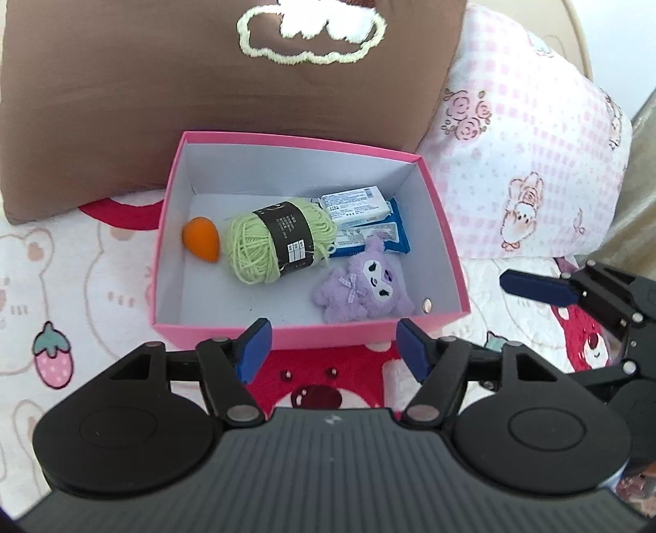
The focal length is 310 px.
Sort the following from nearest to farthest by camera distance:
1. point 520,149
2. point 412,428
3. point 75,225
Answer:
point 412,428, point 75,225, point 520,149

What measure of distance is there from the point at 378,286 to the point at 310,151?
170mm

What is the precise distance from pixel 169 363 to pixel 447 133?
41.7cm

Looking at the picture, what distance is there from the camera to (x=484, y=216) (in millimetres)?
406

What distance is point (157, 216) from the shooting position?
33.9 cm

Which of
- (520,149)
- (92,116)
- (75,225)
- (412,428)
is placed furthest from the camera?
(520,149)

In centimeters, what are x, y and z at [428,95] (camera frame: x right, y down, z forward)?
(12.4, -20.1, 33.9)

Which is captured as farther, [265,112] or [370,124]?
[370,124]

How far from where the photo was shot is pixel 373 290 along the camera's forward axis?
33.8cm

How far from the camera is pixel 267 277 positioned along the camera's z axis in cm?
30.3

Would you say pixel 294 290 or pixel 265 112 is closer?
pixel 265 112

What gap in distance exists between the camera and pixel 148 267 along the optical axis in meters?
0.311

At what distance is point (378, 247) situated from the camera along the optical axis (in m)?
0.370

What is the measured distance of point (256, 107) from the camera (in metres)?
0.295

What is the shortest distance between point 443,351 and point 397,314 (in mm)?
255

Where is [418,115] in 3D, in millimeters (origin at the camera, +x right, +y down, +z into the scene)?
(114, -180, 359)

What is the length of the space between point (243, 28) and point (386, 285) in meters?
0.322

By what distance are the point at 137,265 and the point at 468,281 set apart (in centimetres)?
44.9

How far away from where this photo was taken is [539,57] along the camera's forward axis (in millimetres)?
312

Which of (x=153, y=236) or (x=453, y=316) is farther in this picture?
(x=153, y=236)

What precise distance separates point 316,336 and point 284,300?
0.312ft

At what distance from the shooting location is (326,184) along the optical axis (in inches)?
15.05

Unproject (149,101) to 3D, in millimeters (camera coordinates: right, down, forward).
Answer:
(-191, -161, 252)
